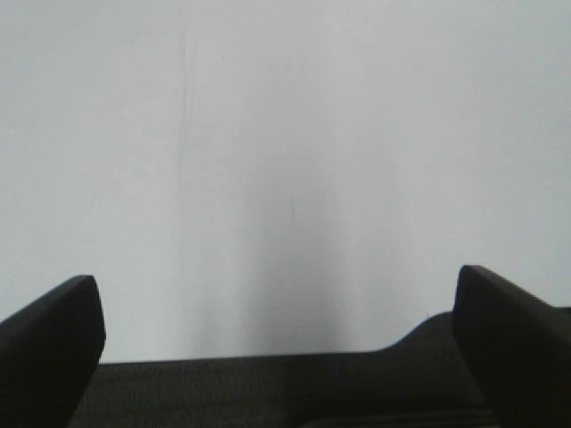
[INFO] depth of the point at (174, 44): 0.367 m.
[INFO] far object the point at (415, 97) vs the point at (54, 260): The point at (415, 97).
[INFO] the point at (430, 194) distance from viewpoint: 0.343 m.
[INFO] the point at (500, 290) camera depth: 0.102 m.
